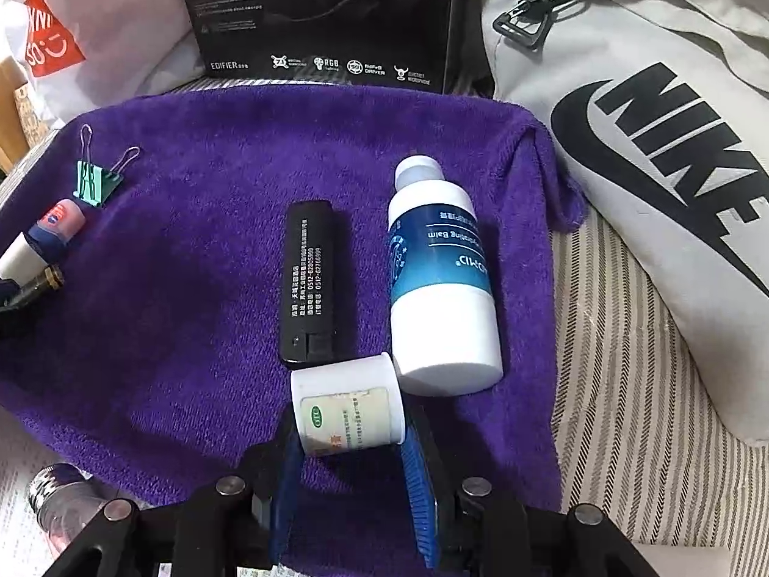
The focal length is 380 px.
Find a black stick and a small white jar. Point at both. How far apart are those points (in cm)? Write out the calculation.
Black stick: pixel (306, 283), depth ≈ 14.5 cm
Small white jar: pixel (346, 411), depth ≈ 10.3 cm
Offset in the image plane ≈ 4.3 cm
Depth offset = 14.5 − 10.3 = 4.2 cm
Straight-line distance = √(offset in the image plane² + depth offset²) = √(4.3² + 4.2²) = 6.0 cm
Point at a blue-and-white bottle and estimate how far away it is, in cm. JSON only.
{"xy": [438, 283], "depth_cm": 11.4}
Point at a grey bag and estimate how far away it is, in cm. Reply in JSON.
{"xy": [651, 148], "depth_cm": 11.0}
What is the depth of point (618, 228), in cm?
15.5
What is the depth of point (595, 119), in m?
0.132
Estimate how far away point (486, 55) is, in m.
0.209
